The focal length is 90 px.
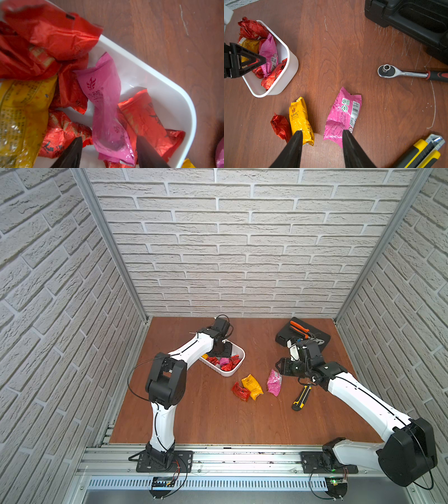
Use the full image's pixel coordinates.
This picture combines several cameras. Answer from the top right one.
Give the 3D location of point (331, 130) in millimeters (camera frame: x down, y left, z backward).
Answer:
(94, 12, -205)

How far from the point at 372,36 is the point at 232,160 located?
0.60m

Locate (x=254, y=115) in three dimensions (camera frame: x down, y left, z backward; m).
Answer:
(0.106, 0.292, -0.304)

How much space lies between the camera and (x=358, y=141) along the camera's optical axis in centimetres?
22.2

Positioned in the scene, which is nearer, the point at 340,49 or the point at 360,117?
the point at 360,117

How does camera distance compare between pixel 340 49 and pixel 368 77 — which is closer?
pixel 368 77

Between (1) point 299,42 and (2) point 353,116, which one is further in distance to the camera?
(1) point 299,42

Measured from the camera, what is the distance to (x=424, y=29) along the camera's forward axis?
0.19 metres

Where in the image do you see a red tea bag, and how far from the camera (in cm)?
(280, 127), 22.5 cm

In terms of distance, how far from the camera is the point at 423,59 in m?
0.22

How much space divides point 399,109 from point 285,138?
26.3 centimetres

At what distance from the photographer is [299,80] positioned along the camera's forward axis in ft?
0.92

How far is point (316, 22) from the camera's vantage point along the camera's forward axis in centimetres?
29.9

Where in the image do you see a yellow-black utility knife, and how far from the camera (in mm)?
(423,151), 188 mm

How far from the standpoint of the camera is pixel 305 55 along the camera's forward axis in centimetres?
29.0

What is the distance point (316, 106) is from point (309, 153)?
114 millimetres

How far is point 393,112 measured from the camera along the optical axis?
216 mm

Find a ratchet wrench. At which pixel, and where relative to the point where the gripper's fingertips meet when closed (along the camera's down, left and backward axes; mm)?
[404, 72], offset (-72, -149, -117)

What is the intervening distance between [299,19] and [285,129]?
1.109 ft

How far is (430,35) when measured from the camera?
18.2 cm

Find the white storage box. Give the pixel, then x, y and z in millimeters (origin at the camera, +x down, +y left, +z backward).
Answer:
[291,64], at (-51, 122, -244)
